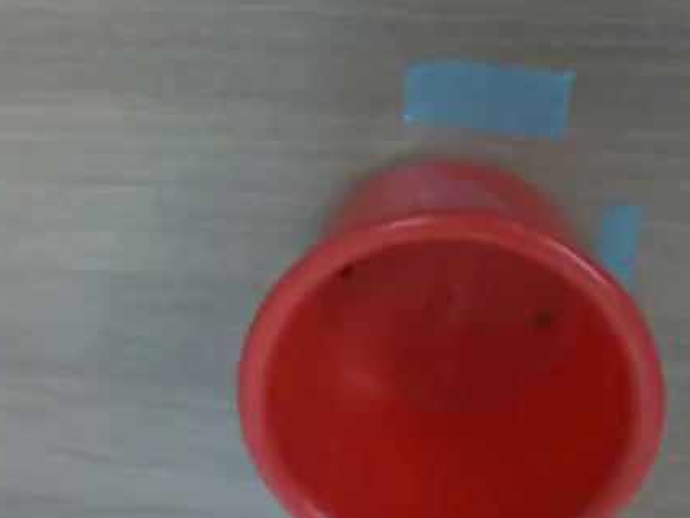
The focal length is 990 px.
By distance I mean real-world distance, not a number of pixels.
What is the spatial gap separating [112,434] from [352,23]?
15.6 cm

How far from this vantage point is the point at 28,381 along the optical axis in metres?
0.32

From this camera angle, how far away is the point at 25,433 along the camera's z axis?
0.33 metres

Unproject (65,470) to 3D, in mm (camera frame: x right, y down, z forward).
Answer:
(-95, 72, 333)

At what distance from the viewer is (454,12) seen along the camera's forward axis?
26.6 cm

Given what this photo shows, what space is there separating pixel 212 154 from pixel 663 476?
0.17m

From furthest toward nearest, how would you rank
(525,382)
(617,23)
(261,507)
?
(261,507) > (525,382) > (617,23)

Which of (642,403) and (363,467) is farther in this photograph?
(363,467)

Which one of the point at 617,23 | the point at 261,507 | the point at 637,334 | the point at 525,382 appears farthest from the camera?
the point at 261,507

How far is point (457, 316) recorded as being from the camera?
289mm

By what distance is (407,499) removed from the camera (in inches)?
10.25

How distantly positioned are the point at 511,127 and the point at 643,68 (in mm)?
37

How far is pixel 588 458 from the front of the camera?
0.24 metres

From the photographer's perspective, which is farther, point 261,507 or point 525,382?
point 261,507

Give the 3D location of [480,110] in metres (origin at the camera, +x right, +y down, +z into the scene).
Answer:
(0.037, -0.041, 0.275)

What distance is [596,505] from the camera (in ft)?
0.77

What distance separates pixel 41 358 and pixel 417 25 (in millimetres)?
160

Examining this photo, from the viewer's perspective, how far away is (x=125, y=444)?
32.7 cm

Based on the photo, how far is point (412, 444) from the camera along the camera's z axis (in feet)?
0.92

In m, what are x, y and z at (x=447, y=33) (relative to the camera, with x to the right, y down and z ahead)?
(0.027, -0.061, 0.268)

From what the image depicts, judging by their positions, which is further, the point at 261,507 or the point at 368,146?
the point at 261,507

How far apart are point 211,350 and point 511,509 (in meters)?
0.11

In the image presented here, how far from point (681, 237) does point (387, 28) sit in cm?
10.1
